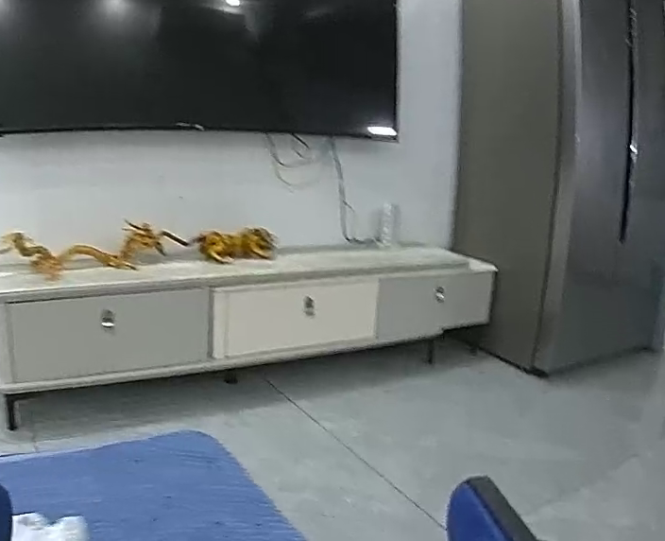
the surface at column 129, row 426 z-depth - 153.0 cm
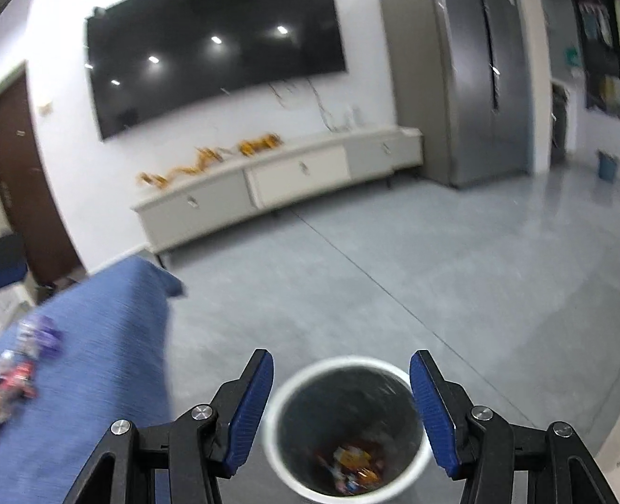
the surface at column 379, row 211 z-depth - 159.2 cm
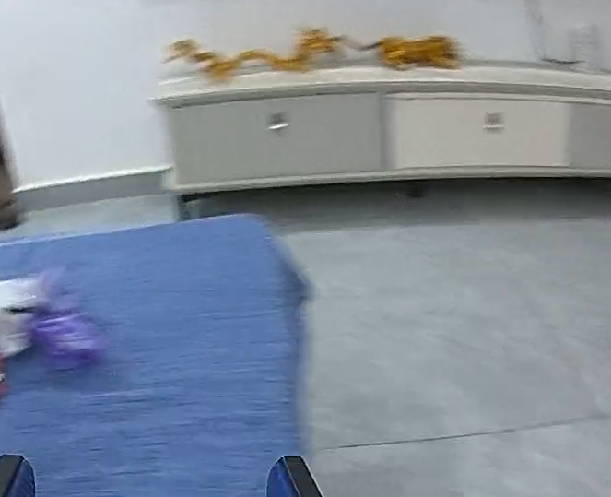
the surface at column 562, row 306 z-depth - 127.2 cm
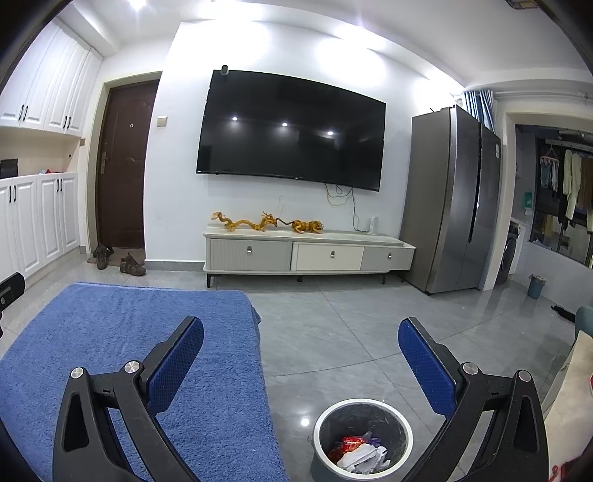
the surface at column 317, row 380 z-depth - 88.2 cm
